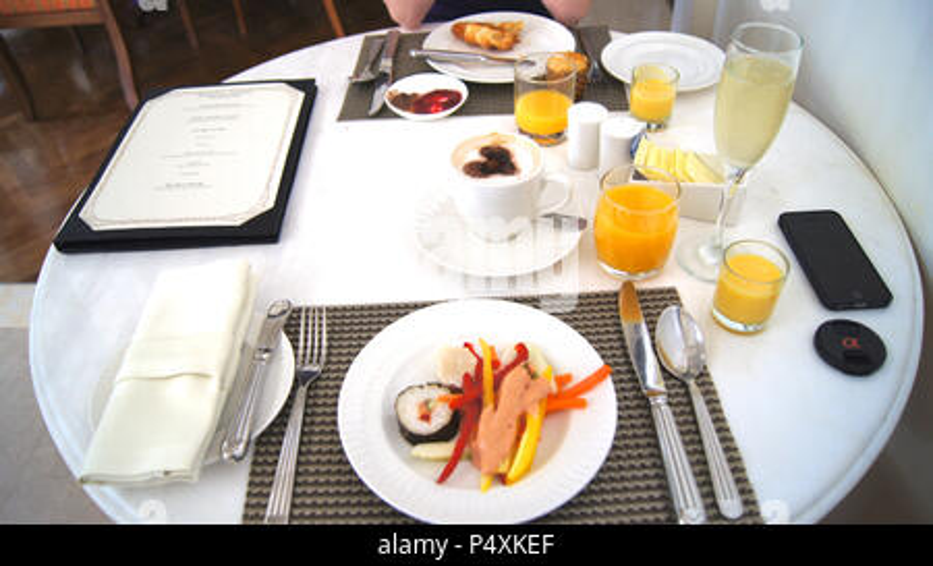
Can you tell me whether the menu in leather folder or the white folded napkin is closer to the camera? the white folded napkin
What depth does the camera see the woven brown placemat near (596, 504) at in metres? 0.601 meters
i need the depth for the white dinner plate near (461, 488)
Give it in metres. 0.613 meters
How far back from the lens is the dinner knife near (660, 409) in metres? 0.651 meters
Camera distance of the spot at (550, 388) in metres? 0.651 meters
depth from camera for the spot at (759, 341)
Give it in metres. 0.708 meters
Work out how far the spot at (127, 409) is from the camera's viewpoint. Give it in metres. 0.643 meters
